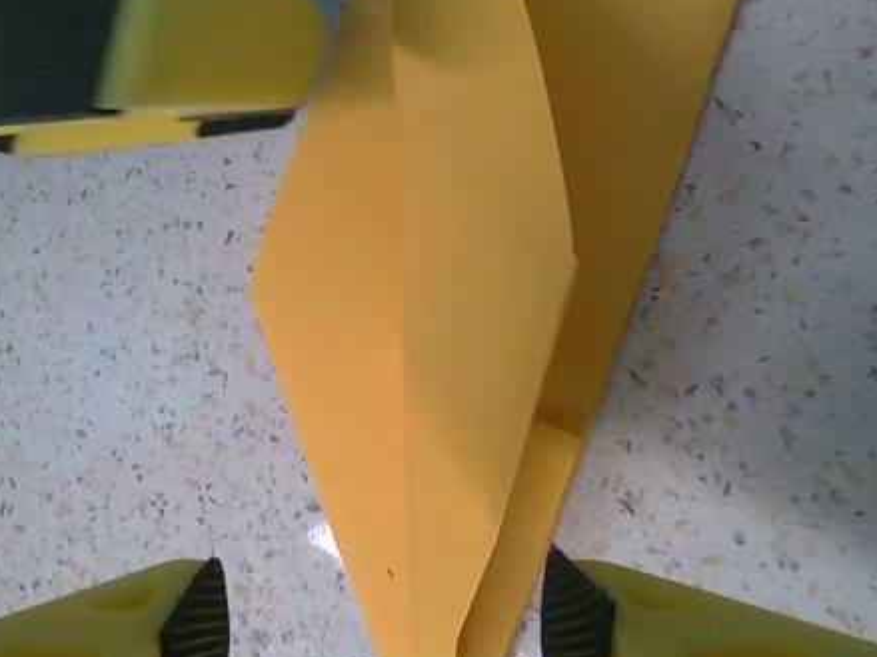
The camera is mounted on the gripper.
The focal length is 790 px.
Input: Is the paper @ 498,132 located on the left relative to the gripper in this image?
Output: Nope
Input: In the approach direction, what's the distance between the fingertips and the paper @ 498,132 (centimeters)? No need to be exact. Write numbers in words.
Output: Seven centimetres
